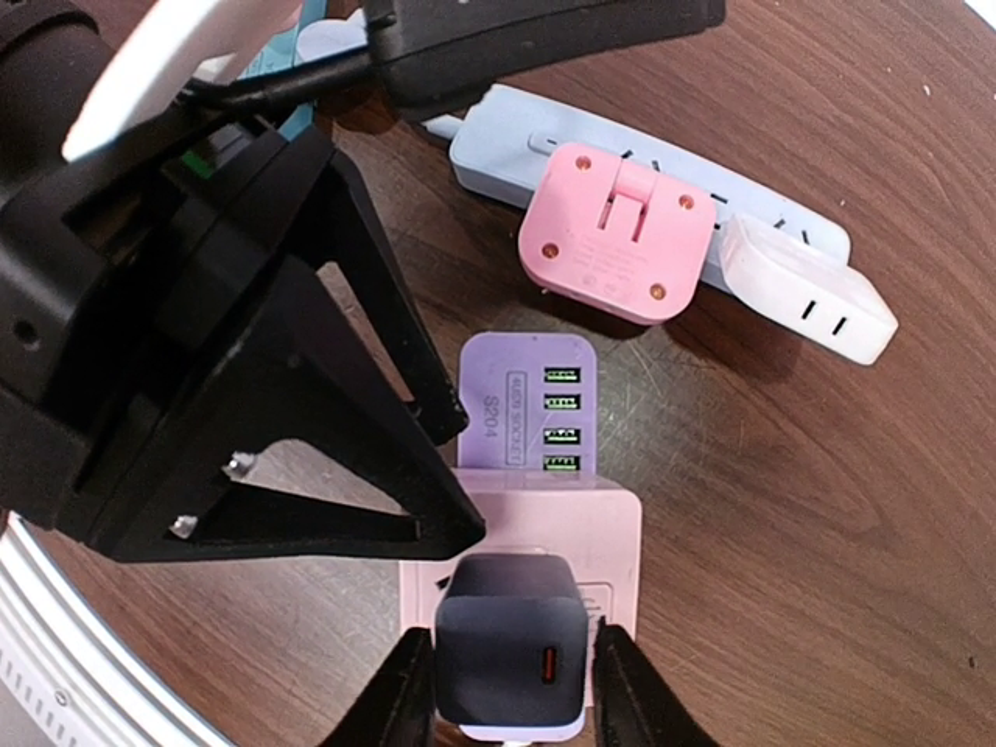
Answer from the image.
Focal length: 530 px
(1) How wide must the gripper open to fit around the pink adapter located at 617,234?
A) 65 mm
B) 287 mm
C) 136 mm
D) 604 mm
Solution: A
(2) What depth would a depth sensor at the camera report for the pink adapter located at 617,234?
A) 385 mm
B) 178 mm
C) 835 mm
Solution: B
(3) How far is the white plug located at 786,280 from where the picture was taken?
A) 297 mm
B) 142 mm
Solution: B
